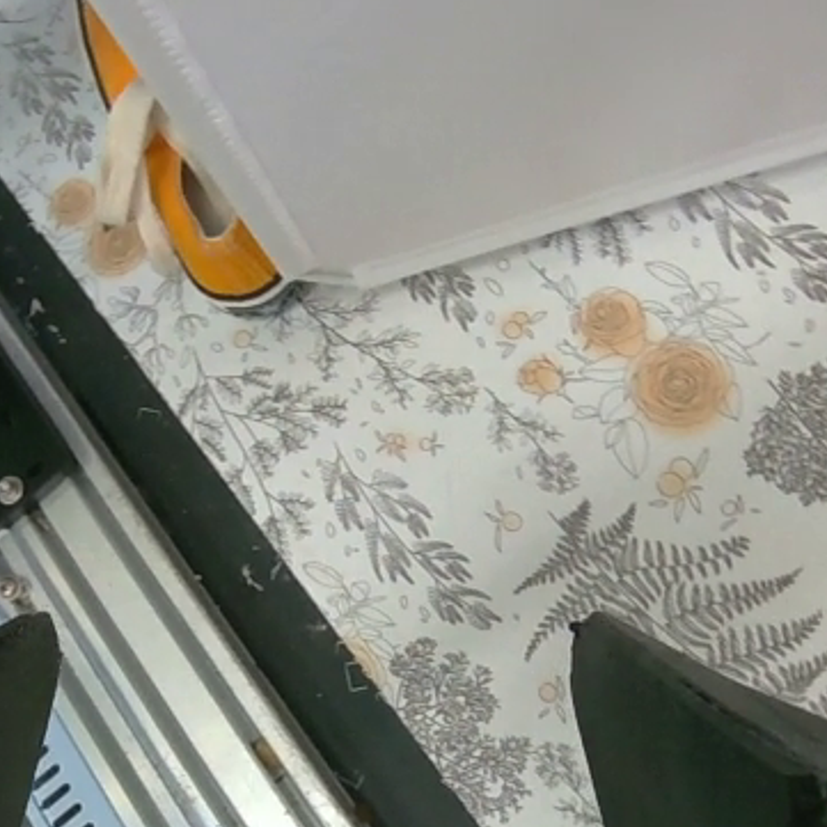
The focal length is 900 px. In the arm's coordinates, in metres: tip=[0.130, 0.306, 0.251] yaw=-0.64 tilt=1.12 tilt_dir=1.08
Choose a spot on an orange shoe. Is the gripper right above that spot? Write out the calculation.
Orange shoe: pixel (152, 186)
Where the gripper would land: (492, 690)
Offset right in the picture ≈ -0.135 m
Offset up in the picture ≈ 0.225 m
Picture right, in the arm's axes = (cos(yaw), sin(yaw)) = (cos(-0.64), sin(-0.64)) = (0.802, -0.597)
Picture up, in the arm's axes = (-sin(yaw), cos(yaw)) = (0.597, 0.802)
Move = offset right · picture right + offset up · picture up = -0.135 · (0.802, -0.597) + 0.225 · (0.597, 0.802) = (0.026, 0.261) m
New position = tip + move = (0.130, 0.306) + (0.026, 0.261) = (0.156, 0.567) m
Length of the move = √(0.026² + 0.261²) = 0.262 m
Lined up (within 0.02 m)? 0.262 ≥ 0.02, so no
